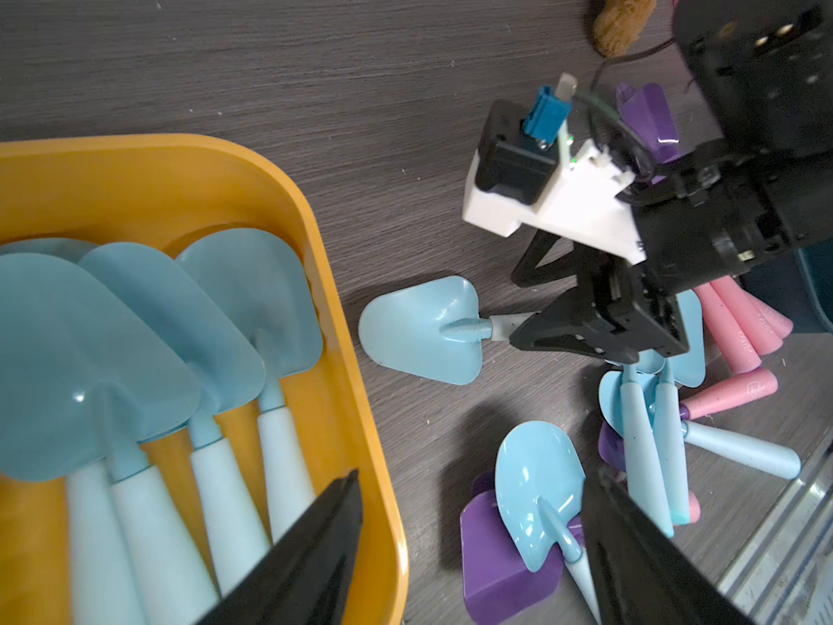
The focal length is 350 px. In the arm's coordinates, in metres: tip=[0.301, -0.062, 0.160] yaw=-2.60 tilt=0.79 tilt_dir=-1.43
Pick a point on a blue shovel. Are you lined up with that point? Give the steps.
Blue shovel: pixel (537, 470)
Where the gripper would land if lowered vertically: (384, 438)
Offset right in the picture ≈ 0.101 m
Offset up in the picture ≈ -0.021 m
Picture right, in the arm's axes = (cos(yaw), sin(yaw)) = (cos(-2.60), sin(-2.60)) = (-0.857, -0.516)
Picture up, in the arm's axes = (-sin(yaw), cos(yaw)) = (0.516, -0.857)
Move = offset right × picture right + offset up × picture up = 0.101 × (-0.857, -0.516) + (-0.021) × (0.516, -0.857) = (-0.097, -0.034) m
Target = tip + move = (0.301, -0.062) + (-0.097, -0.034) = (0.204, -0.096) m
Distance to move = √((-0.097)² + (-0.034)²) = 0.103 m
Lined up (within 0.02 m)? 0.103 ≥ 0.02, so no
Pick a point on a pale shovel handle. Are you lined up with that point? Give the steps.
Pale shovel handle: pixel (291, 496)
Where the gripper would land if lowered vertically: (384, 438)
Offset right in the picture ≈ -0.050 m
Offset up in the picture ≈ -0.020 m
Picture right, in the arm's axes = (cos(yaw), sin(yaw)) = (cos(-2.60), sin(-2.60)) = (-0.857, -0.516)
Picture up, in the arm's axes = (-sin(yaw), cos(yaw)) = (0.516, -0.857)
Move = offset right × picture right + offset up × picture up = -0.050 × (-0.857, -0.516) + (-0.020) × (0.516, -0.857) = (0.033, 0.043) m
Target = tip + move = (0.301, -0.062) + (0.033, 0.043) = (0.334, -0.019) m
Distance to move = √(0.033² + 0.043²) = 0.054 m
Lined up (within 0.02 m)? 0.054 ≥ 0.02, so no
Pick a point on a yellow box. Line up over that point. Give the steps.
Yellow box: pixel (152, 189)
Where the gripper would land if lowered vertically: (384, 438)
Offset right in the picture ≈ -0.124 m
Offset up in the picture ≈ 0.116 m
Picture right, in the arm's axes = (cos(yaw), sin(yaw)) = (cos(-2.60), sin(-2.60)) = (-0.857, -0.516)
Picture up, in the arm's axes = (-sin(yaw), cos(yaw)) = (0.516, -0.857)
Move = offset right × picture right + offset up × picture up = -0.124 × (-0.857, -0.516) + 0.116 × (0.516, -0.857) = (0.166, -0.035) m
Target = tip + move = (0.301, -0.062) + (0.166, -0.035) = (0.467, -0.097) m
Distance to move = √(0.166² + (-0.035)²) = 0.170 m
Lined up to begin with (within 0.02 m)? 0.170 ≥ 0.02, so no
